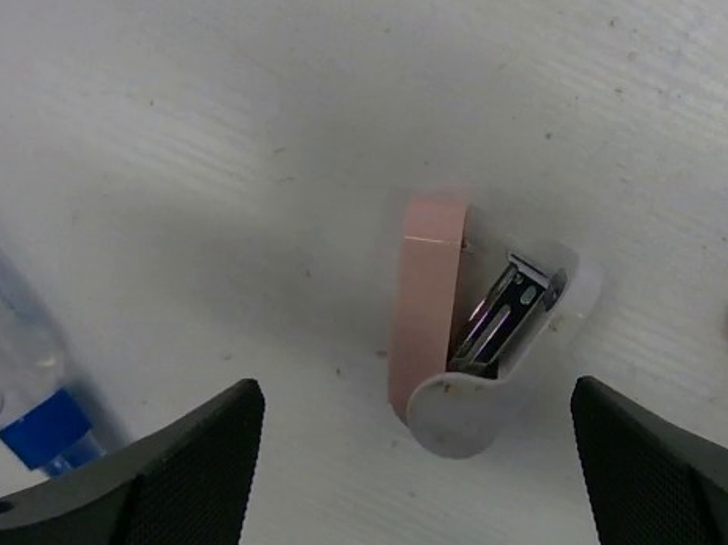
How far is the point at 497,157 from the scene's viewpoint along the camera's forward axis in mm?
166

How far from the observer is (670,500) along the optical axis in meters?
0.091

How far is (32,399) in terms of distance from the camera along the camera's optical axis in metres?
0.193

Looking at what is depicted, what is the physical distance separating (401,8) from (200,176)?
0.239 feet

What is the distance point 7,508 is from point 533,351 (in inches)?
4.51

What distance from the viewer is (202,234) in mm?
189

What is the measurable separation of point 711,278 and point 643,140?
4.4cm

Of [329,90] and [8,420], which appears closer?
[329,90]

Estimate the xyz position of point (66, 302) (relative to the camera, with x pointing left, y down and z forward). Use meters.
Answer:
(0.094, 0.010, 0.205)

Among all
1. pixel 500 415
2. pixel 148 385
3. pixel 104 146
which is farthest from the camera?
pixel 148 385

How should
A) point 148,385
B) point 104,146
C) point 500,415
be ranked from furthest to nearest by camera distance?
point 148,385, point 104,146, point 500,415

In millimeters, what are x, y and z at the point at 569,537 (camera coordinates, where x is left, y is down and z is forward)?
(-69, 89, 197)

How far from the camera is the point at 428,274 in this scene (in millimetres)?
157

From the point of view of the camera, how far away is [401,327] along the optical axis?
16.2 centimetres

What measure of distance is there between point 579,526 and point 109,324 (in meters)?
0.167

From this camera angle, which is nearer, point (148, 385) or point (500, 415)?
point (500, 415)

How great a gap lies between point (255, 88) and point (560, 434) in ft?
0.445

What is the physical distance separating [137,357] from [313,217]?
0.078 meters

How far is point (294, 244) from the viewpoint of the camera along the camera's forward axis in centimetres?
18.4

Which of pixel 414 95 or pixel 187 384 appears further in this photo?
pixel 187 384

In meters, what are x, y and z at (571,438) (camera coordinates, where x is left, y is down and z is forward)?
(-0.065, 0.052, 0.186)

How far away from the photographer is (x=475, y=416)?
0.161 m

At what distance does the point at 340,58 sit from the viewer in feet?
0.546
